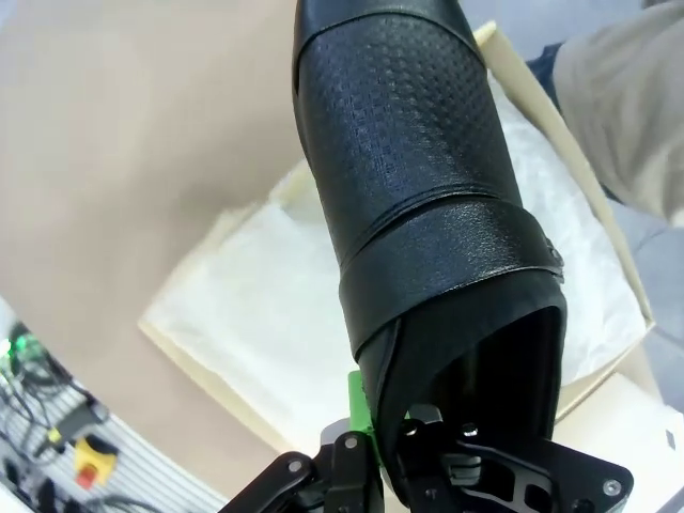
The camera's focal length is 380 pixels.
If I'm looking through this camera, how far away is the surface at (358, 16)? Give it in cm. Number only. 10.9
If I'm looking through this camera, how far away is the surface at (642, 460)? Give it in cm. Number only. 35.7
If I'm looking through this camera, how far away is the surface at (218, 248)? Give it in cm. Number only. 27.6
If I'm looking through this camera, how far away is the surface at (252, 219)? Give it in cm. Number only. 26.0
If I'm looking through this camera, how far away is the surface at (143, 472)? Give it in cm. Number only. 61.7
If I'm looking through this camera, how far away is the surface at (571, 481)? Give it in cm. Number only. 7.3
